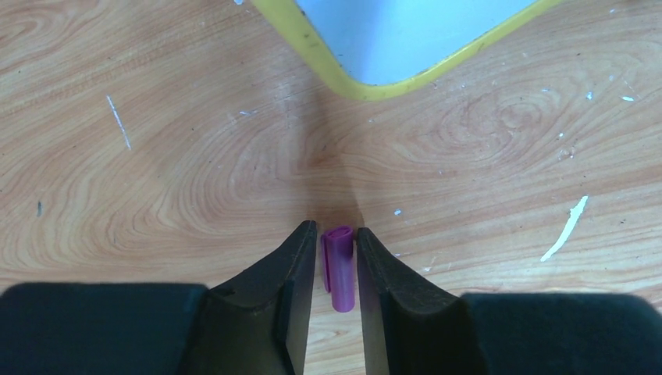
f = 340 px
> Which is closer to where the photo was taken from, the spot at (386,273) or the purple cap near (341,269)?
The spot at (386,273).
> Find the distance between the spot at (273,98) and the camera.
131 mm.
> Say which is more distant from the camera: the spot at (250,241) or the spot at (452,148).
The spot at (250,241).
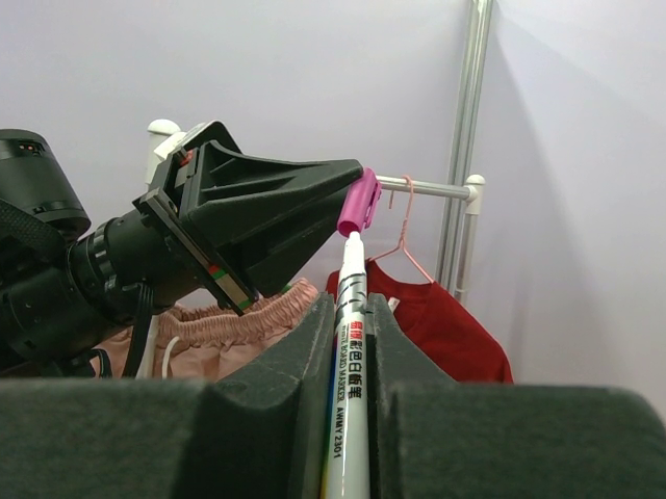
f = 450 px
> Which is closer to where the photo was taken from, the spot at (540,447) or the cap near (358,203)?
The spot at (540,447).
> Find the distance between the spot at (99,127) and the camera.
710 mm.
> Say which is more distant from the camera: the spot at (660,35) or the spot at (68,363).
The spot at (660,35).
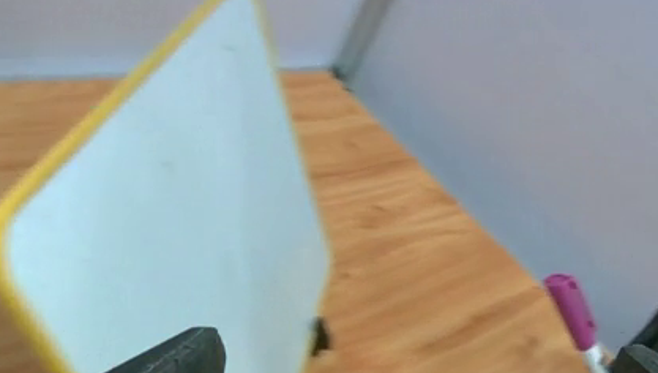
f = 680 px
> Which is closer to where the photo was taken from, the board near (163,258) or the spot at (606,239)?
The board near (163,258).
> Find the distance between the spot at (464,67) and the camera.
960 mm.
> Say which is more distant from the camera: the spot at (84,52) or the spot at (292,367).
The spot at (84,52).
